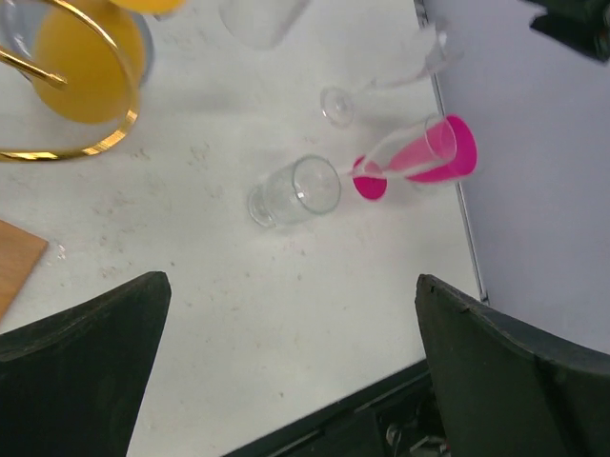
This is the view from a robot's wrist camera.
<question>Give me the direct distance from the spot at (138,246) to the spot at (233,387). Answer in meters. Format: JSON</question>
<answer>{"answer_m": 0.196}</answer>
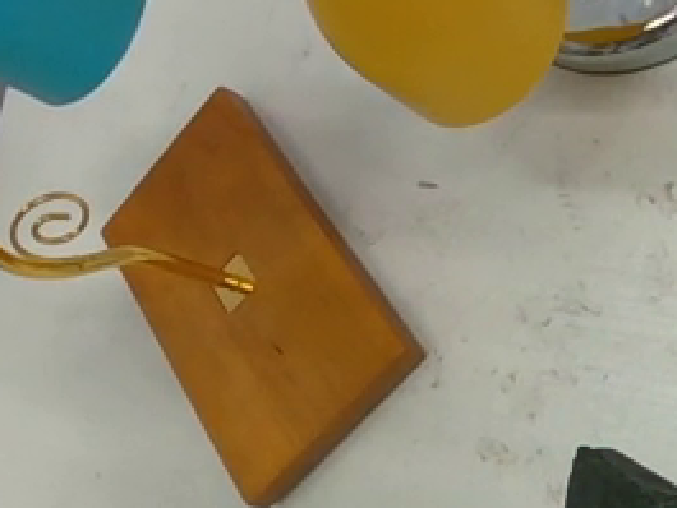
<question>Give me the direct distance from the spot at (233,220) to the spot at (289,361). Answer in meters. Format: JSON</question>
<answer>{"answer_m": 0.093}</answer>
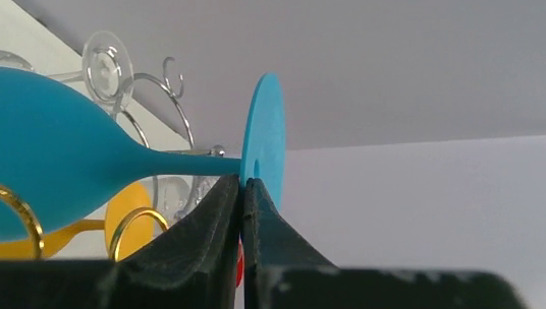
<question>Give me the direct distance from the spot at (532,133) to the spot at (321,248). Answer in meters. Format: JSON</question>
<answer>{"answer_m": 0.537}</answer>
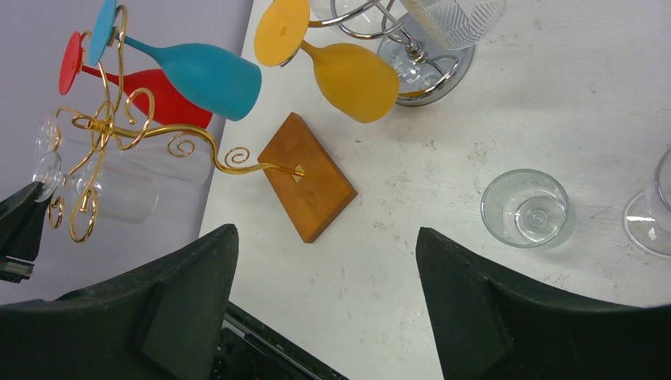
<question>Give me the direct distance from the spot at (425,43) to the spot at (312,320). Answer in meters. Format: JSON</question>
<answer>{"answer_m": 0.453}</answer>
